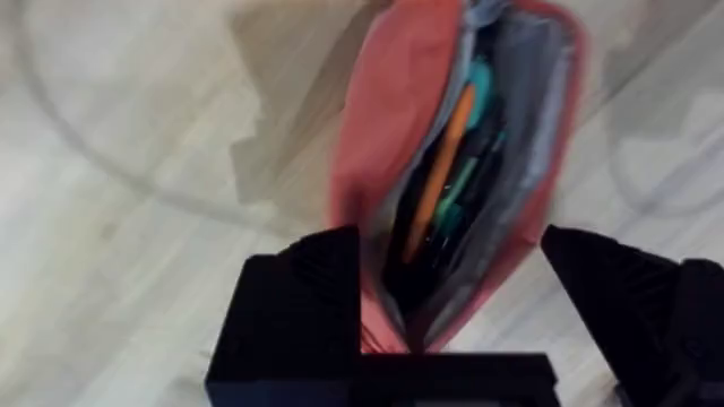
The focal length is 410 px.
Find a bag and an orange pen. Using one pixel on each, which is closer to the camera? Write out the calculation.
Bag: at (428, 34), depth ≈ 17.6 cm
Orange pen: at (454, 133), depth ≈ 22.3 cm
Comparison: 17.6 < 22.3
Closer to the camera: bag
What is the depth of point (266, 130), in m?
0.25
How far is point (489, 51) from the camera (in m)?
0.21
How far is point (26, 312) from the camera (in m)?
0.27
